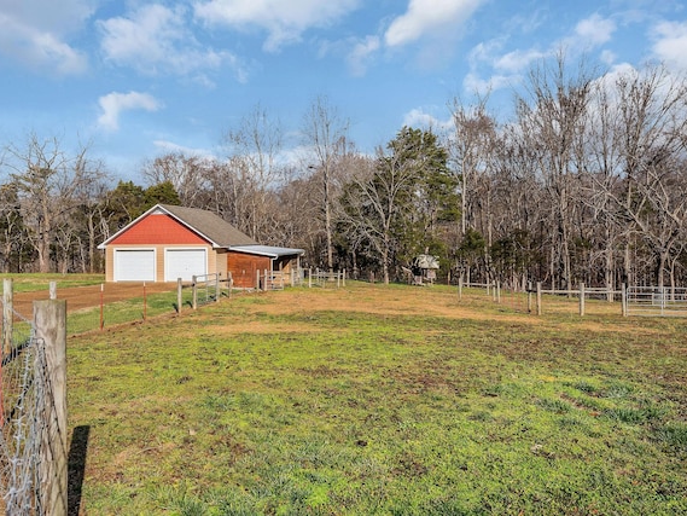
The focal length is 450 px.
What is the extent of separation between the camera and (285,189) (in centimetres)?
5305

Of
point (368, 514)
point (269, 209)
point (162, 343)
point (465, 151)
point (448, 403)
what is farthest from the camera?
point (269, 209)

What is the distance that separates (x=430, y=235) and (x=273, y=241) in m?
18.4

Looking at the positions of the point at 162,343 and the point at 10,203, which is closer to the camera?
the point at 162,343

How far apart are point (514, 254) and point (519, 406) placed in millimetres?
32657

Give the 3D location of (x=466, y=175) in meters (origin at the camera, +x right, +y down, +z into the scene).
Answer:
(11.43, -7.62, 41.42)

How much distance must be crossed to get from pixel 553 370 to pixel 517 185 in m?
36.3

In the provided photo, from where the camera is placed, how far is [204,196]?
53.1 meters

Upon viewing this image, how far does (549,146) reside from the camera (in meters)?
33.3

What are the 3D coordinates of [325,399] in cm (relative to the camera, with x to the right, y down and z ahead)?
(-26, 202, 639)

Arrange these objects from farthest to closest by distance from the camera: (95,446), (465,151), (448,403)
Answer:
1. (465,151)
2. (448,403)
3. (95,446)

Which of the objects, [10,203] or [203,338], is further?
[10,203]

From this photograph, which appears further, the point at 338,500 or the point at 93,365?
the point at 93,365

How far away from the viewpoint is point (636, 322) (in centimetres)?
1522

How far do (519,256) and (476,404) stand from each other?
32.5 metres

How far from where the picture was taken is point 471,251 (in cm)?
3780

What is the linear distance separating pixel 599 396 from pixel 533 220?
120 ft

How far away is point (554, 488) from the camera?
3946mm

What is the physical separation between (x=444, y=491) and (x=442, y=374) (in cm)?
399

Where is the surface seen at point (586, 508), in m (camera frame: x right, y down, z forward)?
(1.99, 2.05, 3.66)

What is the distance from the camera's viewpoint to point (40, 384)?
10.5 ft

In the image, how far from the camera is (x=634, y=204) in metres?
31.1

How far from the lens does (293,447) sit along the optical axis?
4805 millimetres
